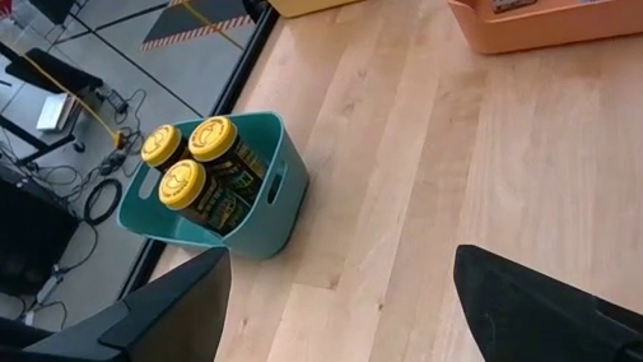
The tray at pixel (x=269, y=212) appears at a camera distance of 38.4cm.
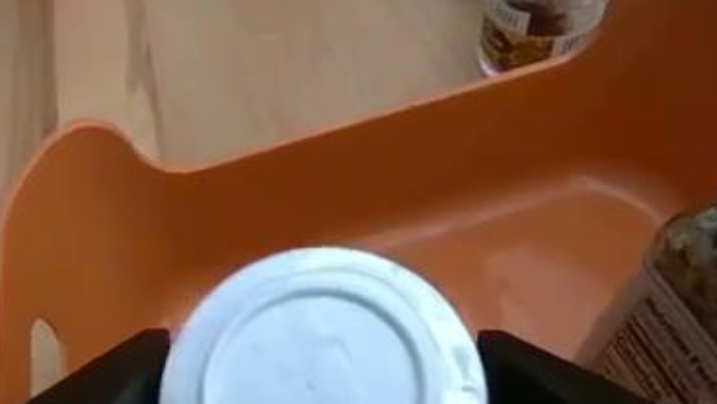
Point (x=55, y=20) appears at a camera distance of 31.3cm.
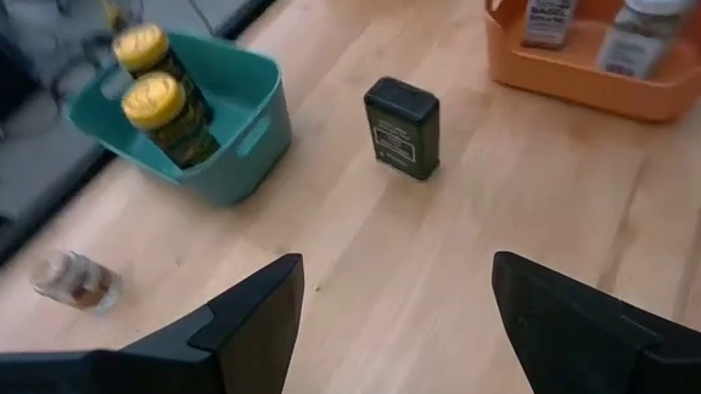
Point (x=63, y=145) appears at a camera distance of 183.7cm.
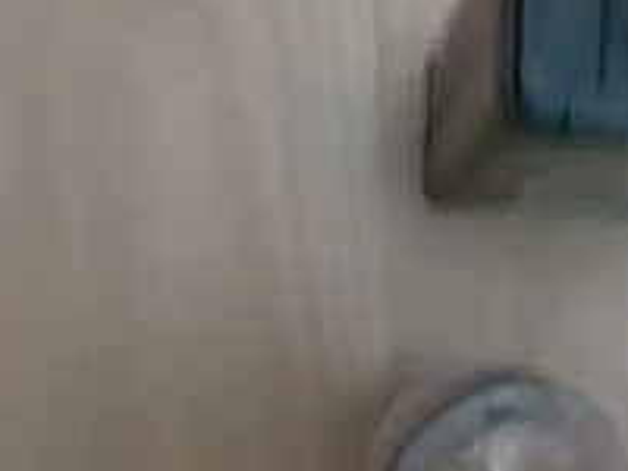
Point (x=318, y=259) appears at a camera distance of 19.2cm.
